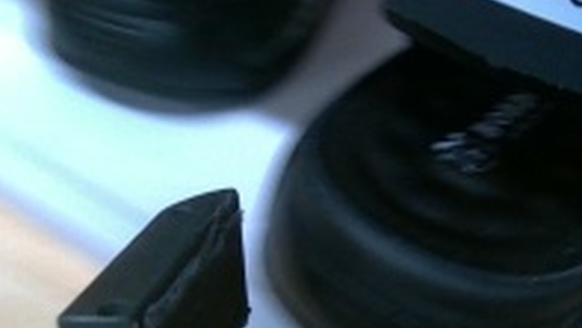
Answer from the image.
Operator: How much distance separates the camera from the spot at x=364, y=240?
Robot: 0.110 m or so.
Operator: Which is the more faraway one, the spot at x=447, y=226 or the spot at x=140, y=63?
Robot: It's the spot at x=140, y=63.
Operator: Estimate the real-world distance between the spot at x=447, y=226 and the spot at x=96, y=220.
Robot: Around 0.085 m.
Operator: Tell me the distance from the viewpoint to the spot at x=96, y=220.
Robot: It's 0.155 m away.
Operator: Let me check the distance from the spot at x=220, y=172 to the spot at x=196, y=101.
Robot: Straight line: 0.025 m.
Operator: Please tell me the depth of the spot at x=220, y=172 as seen from the camera.
Robot: 0.164 m or so.
Operator: Not the pixel distance, the real one: how far is the spot at x=161, y=81 from the spot at x=364, y=240?
Robot: 0.083 m
Operator: please estimate depth for the spot at x=161, y=81
Robot: I'd estimate 0.171 m.
